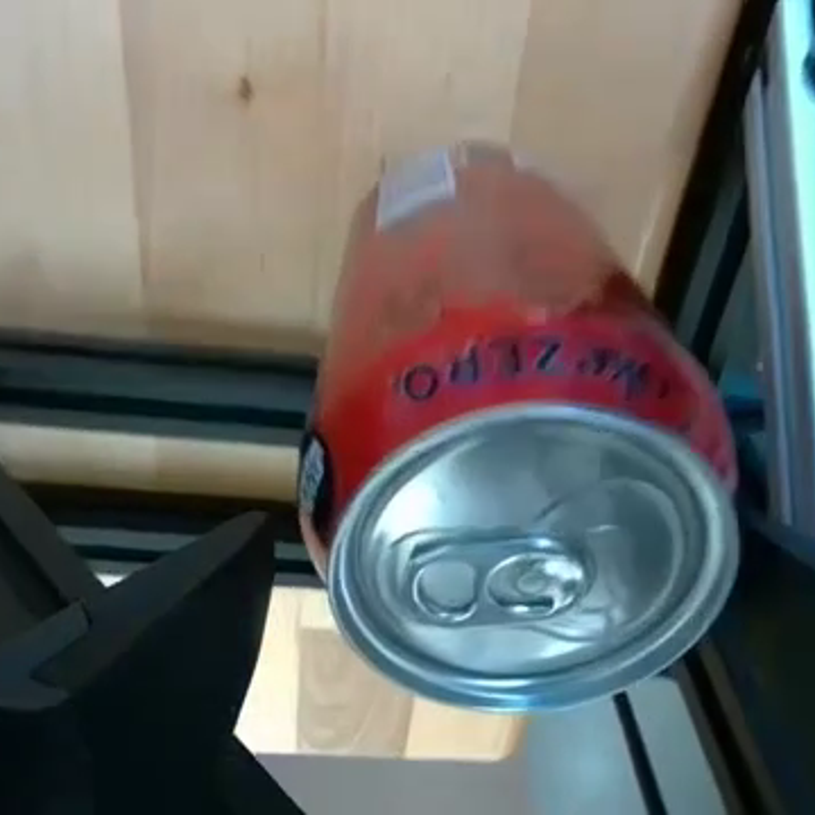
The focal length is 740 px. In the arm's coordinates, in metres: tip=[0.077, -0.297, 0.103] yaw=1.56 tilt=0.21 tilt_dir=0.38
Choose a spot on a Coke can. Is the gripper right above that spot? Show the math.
Coke can: pixel (517, 462)
Spot straight below the gripper: (493, 542)
Error right in the image ≈ -0.001 m
Error up in the image ≈ 0.025 m
Image right, in the arm's axes = (cos(yaw), sin(yaw)) = (cos(1.56), sin(1.56)) = (0.011, 1.000)
Image up, in the arm's axes = (-sin(yaw), cos(yaw)) = (-1.000, 0.011)
Move = error right × image right + error up × image up = -0.001 × (0.011, 1.000) + 0.025 × (-1.000, 0.011) = (-0.025, -0.001) m
Target = tip + move = (0.077, -0.297) + (-0.025, -0.001) = (0.052, -0.298) m
Distance to move = √((-0.025)² + (-0.001)²) = 0.025 m
Lined up (within 0.02 m)? 0.025 ≥ 0.02, so no
